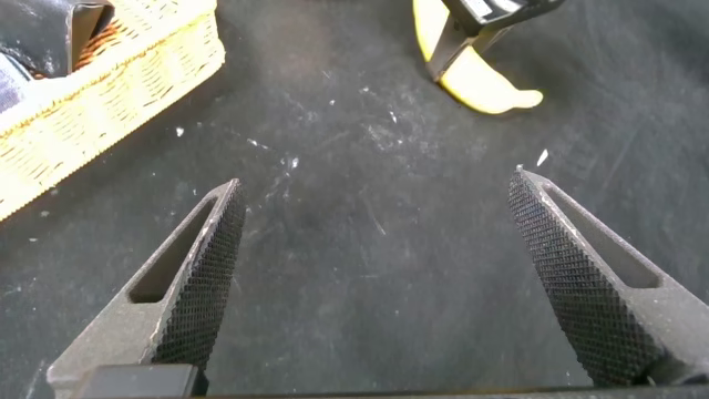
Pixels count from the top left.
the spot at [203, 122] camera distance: 0.282 m
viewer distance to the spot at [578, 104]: 0.373 m
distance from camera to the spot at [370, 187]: 0.290 m
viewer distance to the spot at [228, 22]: 0.321 m
